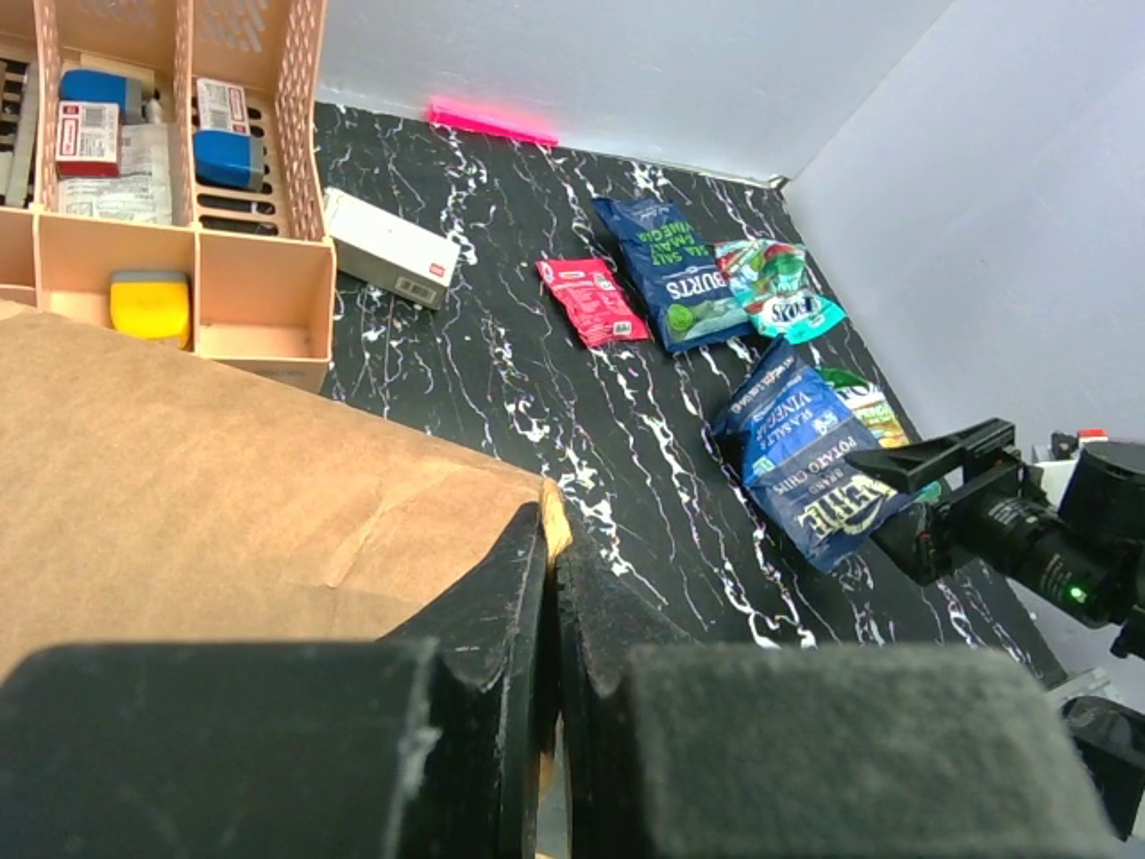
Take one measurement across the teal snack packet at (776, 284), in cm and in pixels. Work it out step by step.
Real size: about 13.8 cm
Endpoints: (748, 240), (812, 339)
Size in pixels = sqrt((812 - 748)^2 + (339 - 240)^2) = 118 px
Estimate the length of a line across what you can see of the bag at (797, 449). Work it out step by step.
Real size: about 17.5 cm
Endpoints: (741, 385), (871, 533)
Size in pixels = sqrt((871 - 741)^2 + (533 - 385)^2) = 197 px
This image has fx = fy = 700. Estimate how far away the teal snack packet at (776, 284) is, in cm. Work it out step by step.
Distance = focal length * real size / size in pixels = 700 * 13.8 / 118 = 81.9 cm
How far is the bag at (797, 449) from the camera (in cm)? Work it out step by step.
Distance = focal length * real size / size in pixels = 700 * 17.5 / 197 = 62.2 cm
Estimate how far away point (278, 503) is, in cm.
23.8
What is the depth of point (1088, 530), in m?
0.458
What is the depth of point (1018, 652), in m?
0.706
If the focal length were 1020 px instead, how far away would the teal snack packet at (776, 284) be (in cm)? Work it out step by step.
Distance = focal length * real size / size in pixels = 1020 * 13.8 / 118 = 119.3 cm
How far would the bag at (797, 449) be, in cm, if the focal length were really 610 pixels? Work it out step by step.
Distance = focal length * real size / size in pixels = 610 * 17.5 / 197 = 54.2 cm
